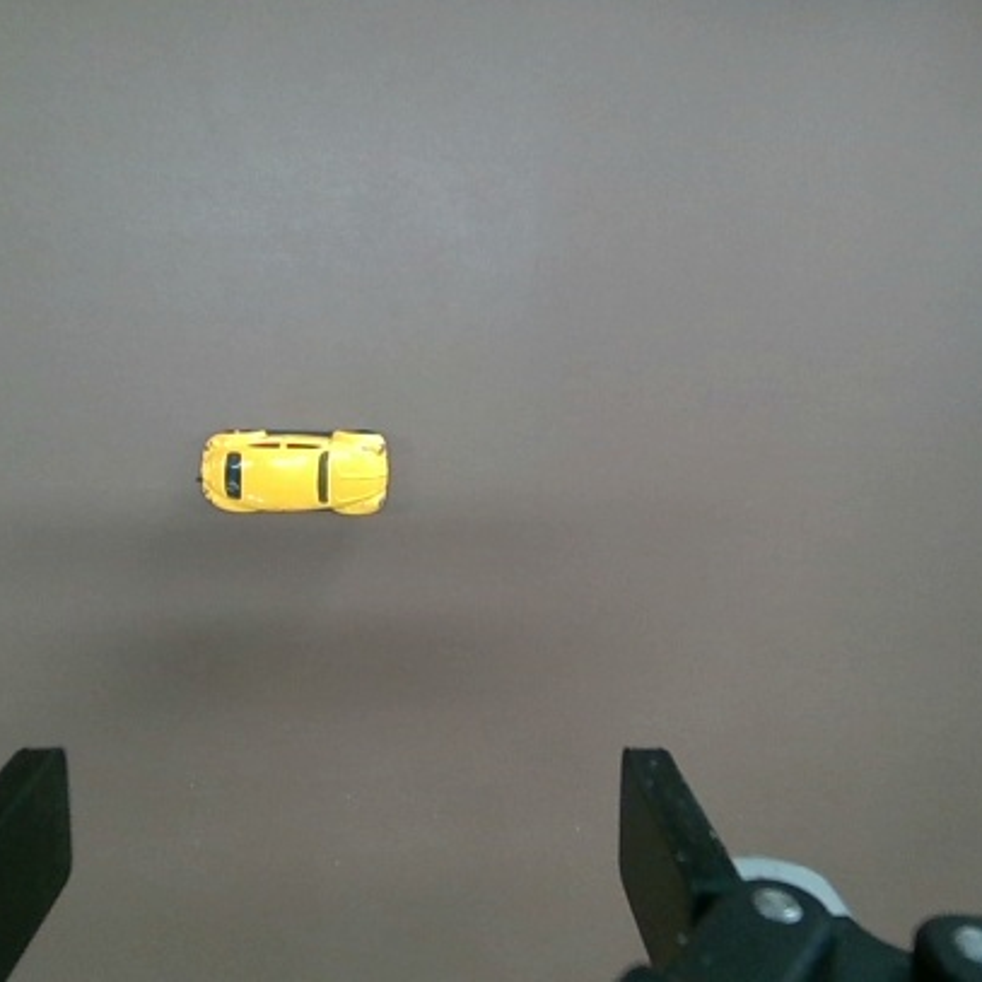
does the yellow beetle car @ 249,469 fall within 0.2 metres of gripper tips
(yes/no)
No
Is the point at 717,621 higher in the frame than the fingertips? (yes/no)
Yes
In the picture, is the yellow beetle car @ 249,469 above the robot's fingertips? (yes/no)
Yes
